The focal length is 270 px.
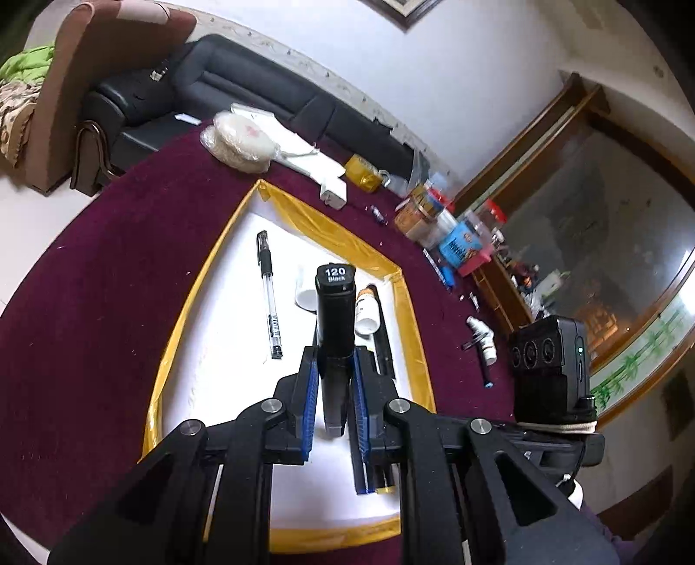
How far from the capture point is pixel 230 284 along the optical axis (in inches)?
8.61

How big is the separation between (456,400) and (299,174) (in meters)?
0.47

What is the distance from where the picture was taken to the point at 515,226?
1.49 meters

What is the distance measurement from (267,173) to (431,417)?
1.356 feet

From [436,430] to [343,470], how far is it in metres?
0.15

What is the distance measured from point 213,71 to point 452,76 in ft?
5.00

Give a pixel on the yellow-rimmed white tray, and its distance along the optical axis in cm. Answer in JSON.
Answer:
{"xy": [406, 304], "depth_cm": 32.8}

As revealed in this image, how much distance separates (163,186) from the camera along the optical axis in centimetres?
22.6

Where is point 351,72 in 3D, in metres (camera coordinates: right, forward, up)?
(0.109, 1.306, 1.356)

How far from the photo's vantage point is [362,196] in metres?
0.62

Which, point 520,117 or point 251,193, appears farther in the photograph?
point 520,117

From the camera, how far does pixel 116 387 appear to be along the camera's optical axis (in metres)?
0.11

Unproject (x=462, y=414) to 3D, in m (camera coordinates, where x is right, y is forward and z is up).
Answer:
(0.188, 0.327, -0.189)

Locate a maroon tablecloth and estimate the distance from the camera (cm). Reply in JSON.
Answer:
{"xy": [108, 261], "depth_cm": 14.7}

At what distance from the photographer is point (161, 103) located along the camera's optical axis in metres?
0.84

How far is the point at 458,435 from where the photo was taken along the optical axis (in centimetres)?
6.5

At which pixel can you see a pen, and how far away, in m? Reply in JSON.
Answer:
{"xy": [486, 371], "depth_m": 0.455}

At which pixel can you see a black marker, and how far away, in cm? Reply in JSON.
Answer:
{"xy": [335, 304], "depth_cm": 9.1}

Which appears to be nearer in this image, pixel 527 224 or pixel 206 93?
pixel 206 93

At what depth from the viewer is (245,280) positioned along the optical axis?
23.3cm

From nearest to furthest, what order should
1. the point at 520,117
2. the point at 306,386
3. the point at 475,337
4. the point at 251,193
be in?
the point at 306,386 → the point at 251,193 → the point at 475,337 → the point at 520,117
